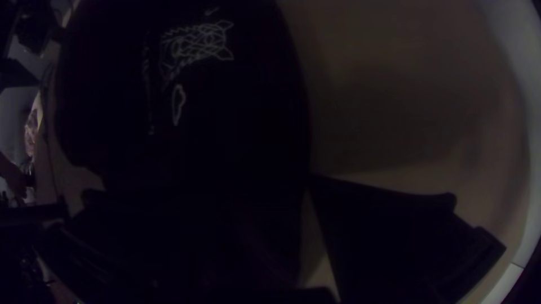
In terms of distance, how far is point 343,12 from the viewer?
0.135 meters

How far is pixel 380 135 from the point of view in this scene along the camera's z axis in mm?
123

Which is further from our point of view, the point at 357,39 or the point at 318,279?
the point at 357,39

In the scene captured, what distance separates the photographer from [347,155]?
125 millimetres

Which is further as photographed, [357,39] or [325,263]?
[357,39]

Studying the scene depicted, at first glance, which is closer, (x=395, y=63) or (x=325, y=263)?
(x=325, y=263)

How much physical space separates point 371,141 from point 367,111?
0.070 ft

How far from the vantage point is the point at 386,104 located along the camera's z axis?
0.125m

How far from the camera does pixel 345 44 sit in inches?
5.22

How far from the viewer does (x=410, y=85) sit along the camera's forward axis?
4.85 inches

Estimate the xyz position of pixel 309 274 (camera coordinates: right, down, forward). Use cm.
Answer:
(2.6, 10.0, 10.3)

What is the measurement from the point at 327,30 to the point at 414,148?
115 millimetres

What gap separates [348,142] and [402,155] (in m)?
0.046

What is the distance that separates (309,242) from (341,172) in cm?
5.2

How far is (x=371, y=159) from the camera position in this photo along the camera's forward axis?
12.2 centimetres

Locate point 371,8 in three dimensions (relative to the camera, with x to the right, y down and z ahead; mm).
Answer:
(91, -110, 133)

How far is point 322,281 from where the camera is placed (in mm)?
102
